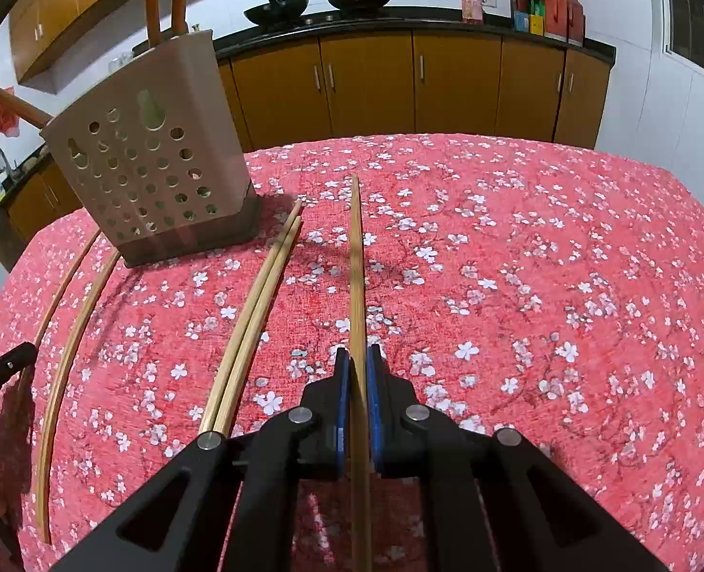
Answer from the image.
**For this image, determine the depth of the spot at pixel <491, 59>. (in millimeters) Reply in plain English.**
The estimated depth of the spot at pixel <491, 59> from the camera is 917 mm.

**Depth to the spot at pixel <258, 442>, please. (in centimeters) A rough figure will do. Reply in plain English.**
The spot at pixel <258, 442> lies at roughly 6 cm from the camera.

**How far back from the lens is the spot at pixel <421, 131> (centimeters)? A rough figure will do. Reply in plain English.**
The range from the camera to the spot at pixel <421, 131> is 122 cm.

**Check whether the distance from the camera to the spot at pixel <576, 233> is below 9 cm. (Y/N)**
N

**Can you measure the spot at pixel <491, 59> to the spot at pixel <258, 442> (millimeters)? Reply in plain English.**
Going straight from the spot at pixel <491, 59> to the spot at pixel <258, 442> covers 1487 mm.

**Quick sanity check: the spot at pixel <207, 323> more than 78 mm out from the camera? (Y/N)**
Y

